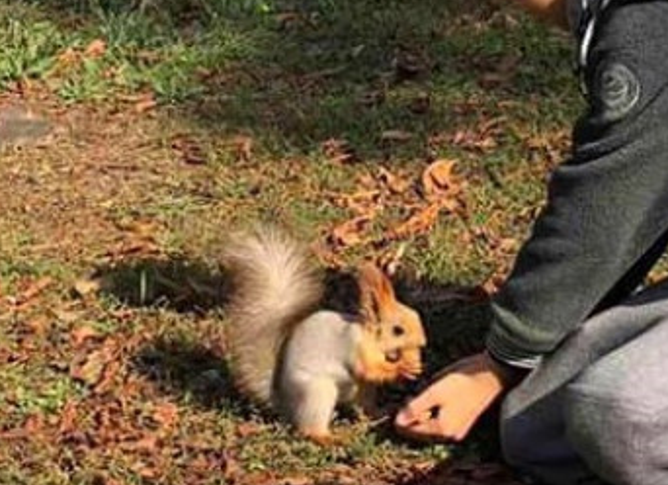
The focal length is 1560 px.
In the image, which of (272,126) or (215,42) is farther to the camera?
(215,42)

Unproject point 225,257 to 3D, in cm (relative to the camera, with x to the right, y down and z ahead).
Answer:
(-23, 3, 333)

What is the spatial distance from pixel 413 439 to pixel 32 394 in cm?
95

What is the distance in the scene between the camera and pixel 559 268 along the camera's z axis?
8.29 feet

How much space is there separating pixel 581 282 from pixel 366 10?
4.50 meters

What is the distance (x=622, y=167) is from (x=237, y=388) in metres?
1.26

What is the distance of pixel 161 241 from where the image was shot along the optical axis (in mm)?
4383

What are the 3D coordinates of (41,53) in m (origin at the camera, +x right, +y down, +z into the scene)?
(-1.16, -0.75, 6.36)

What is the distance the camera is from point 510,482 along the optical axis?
2.94 m

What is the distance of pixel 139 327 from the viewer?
382 cm

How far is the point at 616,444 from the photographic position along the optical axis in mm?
2324

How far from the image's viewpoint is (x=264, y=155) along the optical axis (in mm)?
5050

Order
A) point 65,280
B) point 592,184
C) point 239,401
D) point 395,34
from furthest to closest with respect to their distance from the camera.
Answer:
1. point 395,34
2. point 65,280
3. point 239,401
4. point 592,184

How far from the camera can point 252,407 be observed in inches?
130

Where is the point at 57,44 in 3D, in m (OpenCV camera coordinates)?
(-1.12, -0.81, 6.50)

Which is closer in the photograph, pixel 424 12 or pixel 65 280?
pixel 65 280

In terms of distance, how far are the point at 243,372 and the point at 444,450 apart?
47 centimetres

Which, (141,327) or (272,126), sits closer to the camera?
(141,327)

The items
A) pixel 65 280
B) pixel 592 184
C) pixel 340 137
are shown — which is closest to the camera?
pixel 592 184

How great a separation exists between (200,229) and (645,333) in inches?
84.9

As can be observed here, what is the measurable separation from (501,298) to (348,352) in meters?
0.50

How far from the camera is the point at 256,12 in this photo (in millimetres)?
6900

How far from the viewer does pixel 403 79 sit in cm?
578
